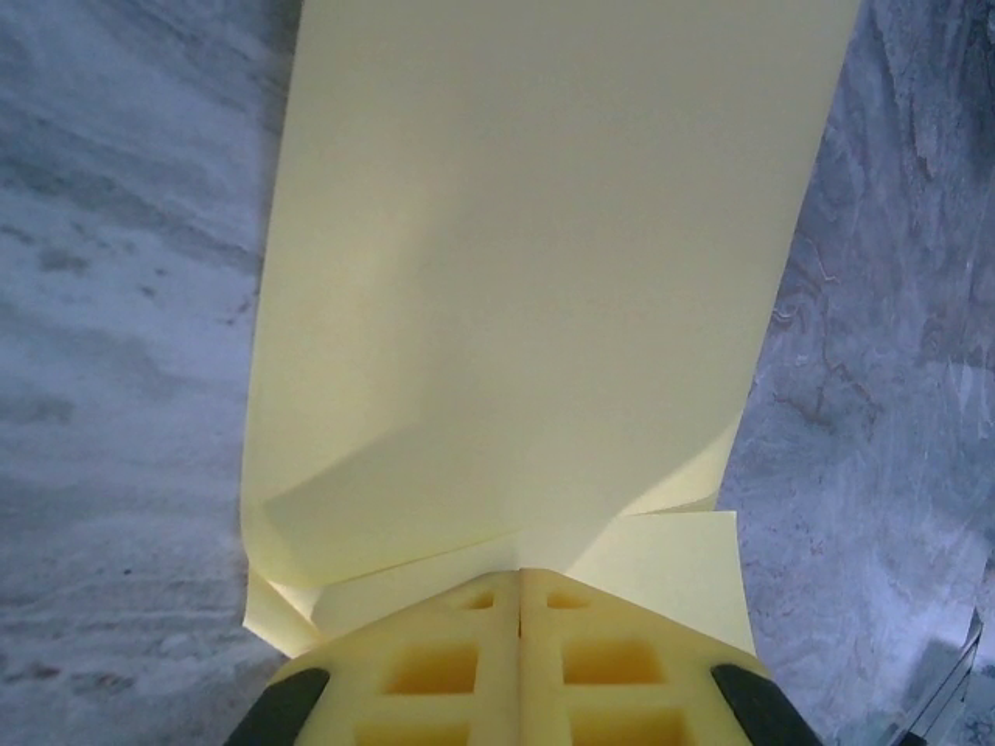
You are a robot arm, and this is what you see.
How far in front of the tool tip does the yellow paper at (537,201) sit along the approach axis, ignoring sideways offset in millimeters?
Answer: approx. 15 millimetres
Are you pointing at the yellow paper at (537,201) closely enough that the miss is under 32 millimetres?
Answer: no
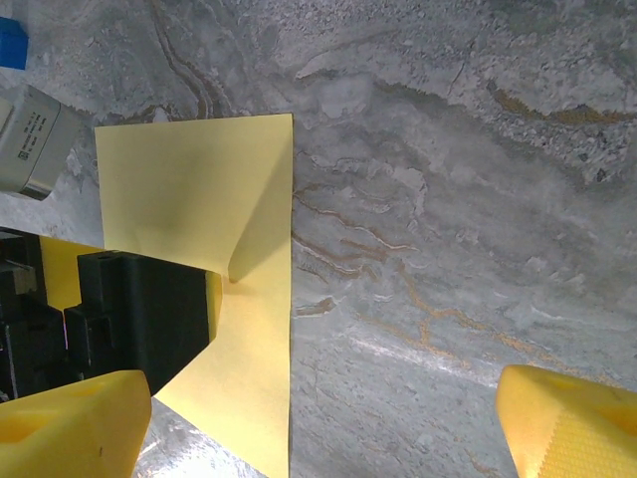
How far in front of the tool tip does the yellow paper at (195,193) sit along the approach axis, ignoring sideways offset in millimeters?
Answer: approx. 144 millimetres
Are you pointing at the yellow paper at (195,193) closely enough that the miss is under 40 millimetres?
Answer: no
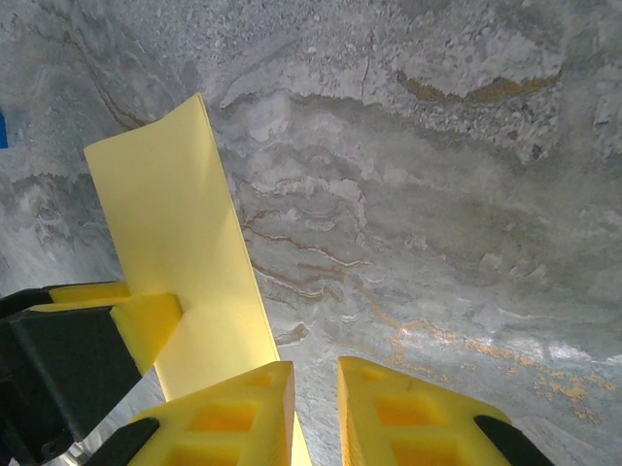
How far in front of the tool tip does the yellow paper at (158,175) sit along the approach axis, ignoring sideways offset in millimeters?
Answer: approx. 127 millimetres
